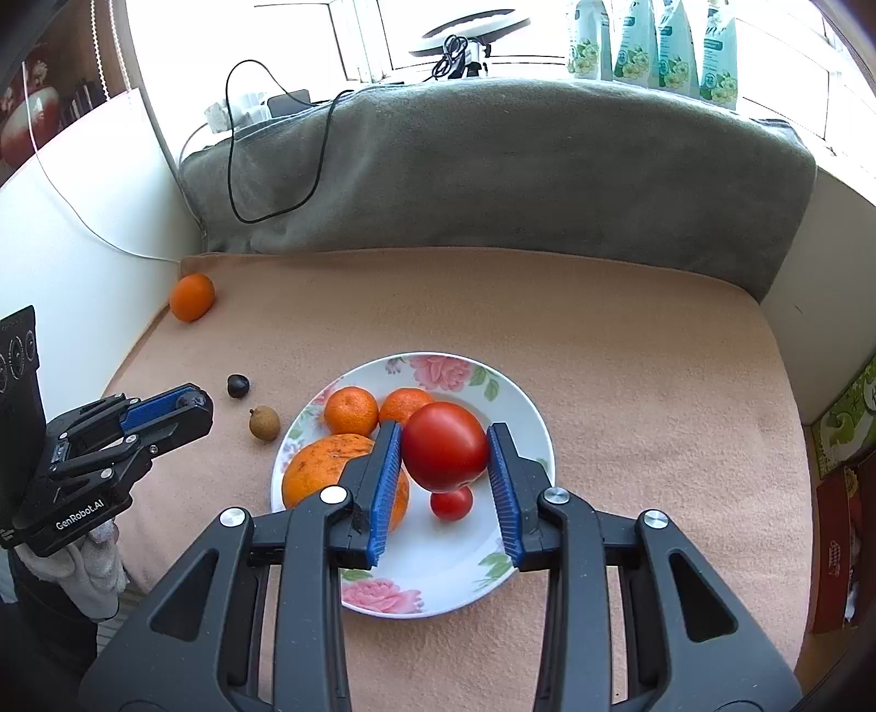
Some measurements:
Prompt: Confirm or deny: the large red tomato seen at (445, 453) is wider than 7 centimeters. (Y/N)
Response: N

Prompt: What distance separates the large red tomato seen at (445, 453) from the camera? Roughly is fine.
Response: ~11 centimeters

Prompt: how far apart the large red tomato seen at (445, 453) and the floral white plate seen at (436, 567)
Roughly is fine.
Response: ~10 centimeters

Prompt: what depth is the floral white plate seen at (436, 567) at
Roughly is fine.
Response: ~16 centimeters

